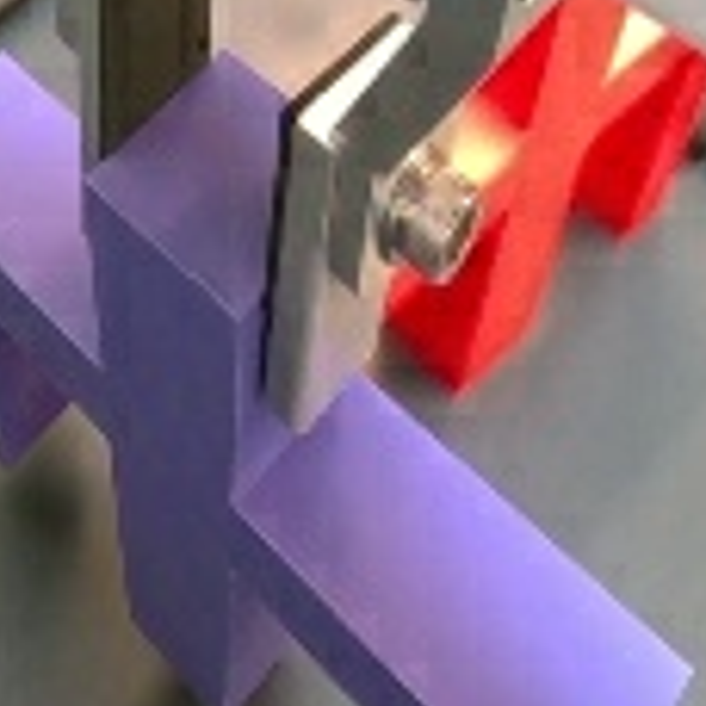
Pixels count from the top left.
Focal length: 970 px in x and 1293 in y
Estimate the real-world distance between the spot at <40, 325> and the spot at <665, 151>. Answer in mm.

195 mm.

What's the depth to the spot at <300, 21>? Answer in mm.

355 mm.

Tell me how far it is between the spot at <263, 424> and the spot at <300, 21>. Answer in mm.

217 mm.

